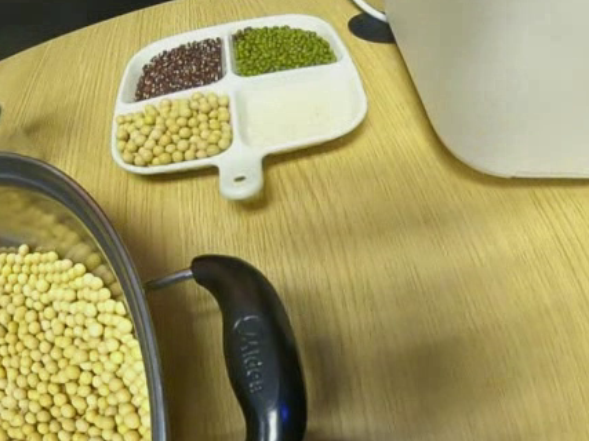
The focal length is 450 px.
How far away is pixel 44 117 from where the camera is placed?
29.5 centimetres

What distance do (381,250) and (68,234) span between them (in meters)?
0.147

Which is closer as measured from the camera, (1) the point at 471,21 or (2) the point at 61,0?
(1) the point at 471,21

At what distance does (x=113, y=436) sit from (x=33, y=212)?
0.409 feet

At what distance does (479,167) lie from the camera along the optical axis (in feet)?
0.662

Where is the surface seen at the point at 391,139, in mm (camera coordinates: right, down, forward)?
(54, -52, 239)

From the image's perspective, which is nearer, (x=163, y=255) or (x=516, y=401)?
(x=516, y=401)

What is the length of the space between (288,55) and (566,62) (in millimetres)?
183

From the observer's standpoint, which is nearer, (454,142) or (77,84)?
(454,142)

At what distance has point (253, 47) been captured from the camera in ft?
0.946

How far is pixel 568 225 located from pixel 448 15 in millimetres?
129

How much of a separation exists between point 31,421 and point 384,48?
1.117 feet

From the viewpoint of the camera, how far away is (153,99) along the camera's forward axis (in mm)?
255

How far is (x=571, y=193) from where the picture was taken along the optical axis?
207mm

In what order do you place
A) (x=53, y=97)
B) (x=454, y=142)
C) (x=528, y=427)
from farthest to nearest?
(x=53, y=97) → (x=454, y=142) → (x=528, y=427)

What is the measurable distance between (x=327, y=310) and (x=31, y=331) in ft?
0.478

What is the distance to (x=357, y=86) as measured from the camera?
0.808 ft

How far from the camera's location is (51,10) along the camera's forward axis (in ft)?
1.374

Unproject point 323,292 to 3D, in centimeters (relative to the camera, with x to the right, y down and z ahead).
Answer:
(1.3, 3.5, 18.6)

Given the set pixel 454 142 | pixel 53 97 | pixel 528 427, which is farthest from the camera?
pixel 53 97

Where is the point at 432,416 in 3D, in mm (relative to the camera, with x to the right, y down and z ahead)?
(55, 84, 149)

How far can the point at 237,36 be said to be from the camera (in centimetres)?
30.0

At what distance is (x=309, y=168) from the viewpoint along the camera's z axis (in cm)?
23.0
